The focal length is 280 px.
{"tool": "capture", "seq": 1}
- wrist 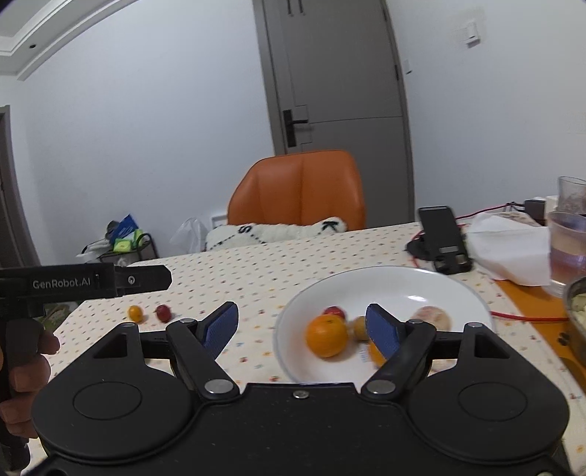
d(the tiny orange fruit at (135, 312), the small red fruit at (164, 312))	52 millimeters
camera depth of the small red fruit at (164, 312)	350 millimeters
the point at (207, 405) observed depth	50 millimeters
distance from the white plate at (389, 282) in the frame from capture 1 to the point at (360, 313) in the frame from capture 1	52 millimeters
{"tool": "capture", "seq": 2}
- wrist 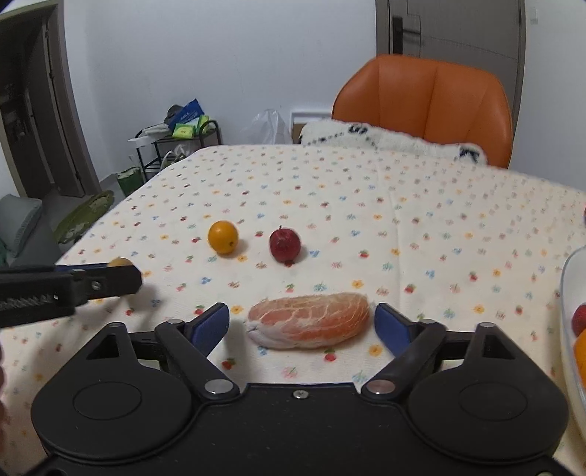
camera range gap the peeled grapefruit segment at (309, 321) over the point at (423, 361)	71 millimeters
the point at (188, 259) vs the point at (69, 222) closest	the point at (188, 259)
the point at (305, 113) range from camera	1514 millimeters
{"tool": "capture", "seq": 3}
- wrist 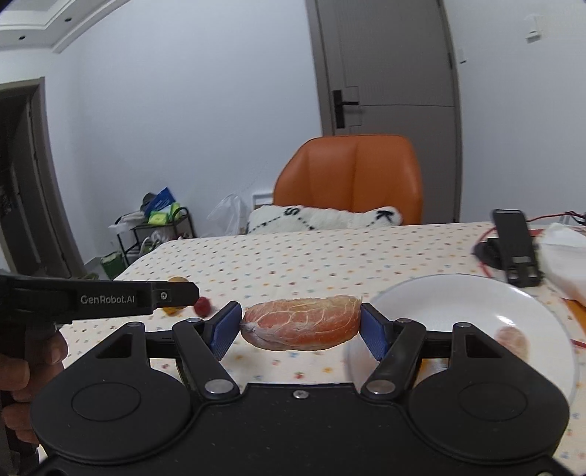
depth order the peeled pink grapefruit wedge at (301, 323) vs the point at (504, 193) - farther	the point at (504, 193)
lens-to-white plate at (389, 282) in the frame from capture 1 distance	312 millimeters
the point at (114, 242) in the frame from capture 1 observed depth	1710 millimeters
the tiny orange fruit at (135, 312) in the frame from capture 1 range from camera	349 millimeters
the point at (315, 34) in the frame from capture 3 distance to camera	1325 millimeters
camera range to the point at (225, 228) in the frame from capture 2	210 millimeters
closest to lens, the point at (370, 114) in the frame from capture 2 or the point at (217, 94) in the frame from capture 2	the point at (370, 114) in the frame from capture 2
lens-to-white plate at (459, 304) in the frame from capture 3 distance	243 millimeters
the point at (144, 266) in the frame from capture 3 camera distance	487 millimeters
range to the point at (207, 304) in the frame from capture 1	385 millimeters
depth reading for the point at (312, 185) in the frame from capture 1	862 millimeters
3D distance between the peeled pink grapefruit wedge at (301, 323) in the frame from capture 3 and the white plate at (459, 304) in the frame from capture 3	209 millimeters
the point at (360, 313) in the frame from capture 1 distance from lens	299 millimeters
